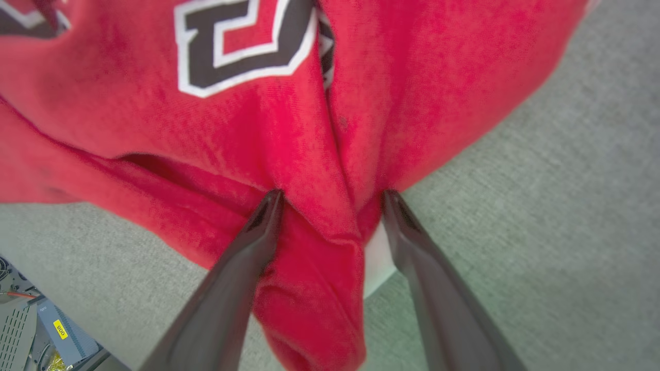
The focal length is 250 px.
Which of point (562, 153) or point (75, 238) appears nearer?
point (562, 153)

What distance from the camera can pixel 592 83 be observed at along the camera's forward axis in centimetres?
8.3

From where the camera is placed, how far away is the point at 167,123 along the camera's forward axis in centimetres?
9.3

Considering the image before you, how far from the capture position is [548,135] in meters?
0.086

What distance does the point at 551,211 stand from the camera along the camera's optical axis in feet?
0.292

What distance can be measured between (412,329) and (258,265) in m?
0.068

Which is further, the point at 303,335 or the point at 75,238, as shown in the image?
the point at 75,238

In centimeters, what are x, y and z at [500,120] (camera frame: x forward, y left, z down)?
(8.7, -6.0, -2.2)

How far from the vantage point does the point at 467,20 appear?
80mm

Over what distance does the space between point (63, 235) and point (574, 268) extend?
0.230m

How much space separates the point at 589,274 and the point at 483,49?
93 mm

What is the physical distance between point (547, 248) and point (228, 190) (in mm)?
126

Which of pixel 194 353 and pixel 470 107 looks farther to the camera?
pixel 470 107

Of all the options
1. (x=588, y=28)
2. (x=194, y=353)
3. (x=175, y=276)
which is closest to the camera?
(x=194, y=353)

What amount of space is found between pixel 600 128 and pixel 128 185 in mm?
185

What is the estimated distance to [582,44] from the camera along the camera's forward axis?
8.3cm

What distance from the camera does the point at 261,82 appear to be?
0.290 feet

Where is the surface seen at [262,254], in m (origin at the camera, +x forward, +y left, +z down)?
(0.081, 0.022, 0.023)

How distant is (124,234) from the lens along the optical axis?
11.3 centimetres

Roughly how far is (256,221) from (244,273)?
22 millimetres

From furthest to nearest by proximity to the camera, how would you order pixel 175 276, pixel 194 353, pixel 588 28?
pixel 175 276
pixel 588 28
pixel 194 353

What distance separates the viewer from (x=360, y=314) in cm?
9.8

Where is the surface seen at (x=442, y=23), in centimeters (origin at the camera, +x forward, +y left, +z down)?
(8.1, -3.7, -5.2)
